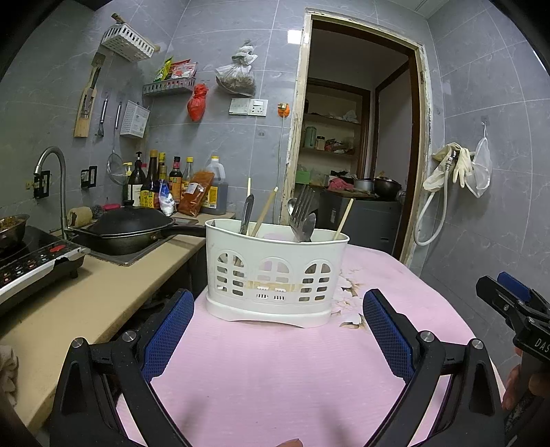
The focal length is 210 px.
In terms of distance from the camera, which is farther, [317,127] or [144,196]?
[317,127]

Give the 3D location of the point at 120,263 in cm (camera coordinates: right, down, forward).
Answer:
(-31.4, 6.2, 33.8)

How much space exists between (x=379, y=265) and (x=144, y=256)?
1.888 feet

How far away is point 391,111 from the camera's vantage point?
144.2cm

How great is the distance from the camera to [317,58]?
65.83 inches

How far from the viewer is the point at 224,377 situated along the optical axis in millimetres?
169

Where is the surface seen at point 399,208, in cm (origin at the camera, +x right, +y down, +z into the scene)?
(87.6, -16.6, 131.7)

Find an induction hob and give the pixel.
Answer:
(31, 264)

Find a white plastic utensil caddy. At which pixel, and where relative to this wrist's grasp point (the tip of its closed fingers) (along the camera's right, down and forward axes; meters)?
(275,275), offset (-0.001, 0.016, 0.115)

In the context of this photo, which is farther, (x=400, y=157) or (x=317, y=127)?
(x=317, y=127)

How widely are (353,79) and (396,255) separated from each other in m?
1.920

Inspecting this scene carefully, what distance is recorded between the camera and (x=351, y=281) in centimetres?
41.3

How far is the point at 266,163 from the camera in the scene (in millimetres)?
905

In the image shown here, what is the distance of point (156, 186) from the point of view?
739 mm

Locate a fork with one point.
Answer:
(303, 203)

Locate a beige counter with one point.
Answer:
[69,303]

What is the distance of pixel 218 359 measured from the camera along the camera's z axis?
0.191 m

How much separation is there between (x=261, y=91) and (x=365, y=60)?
1641mm

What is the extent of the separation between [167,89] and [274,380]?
1.084m

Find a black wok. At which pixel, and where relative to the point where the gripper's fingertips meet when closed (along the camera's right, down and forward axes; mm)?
(127, 230), offset (-385, -39, 317)

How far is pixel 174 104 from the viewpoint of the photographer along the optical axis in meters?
0.822

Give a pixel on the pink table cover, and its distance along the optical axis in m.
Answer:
(275, 371), 0.187 m
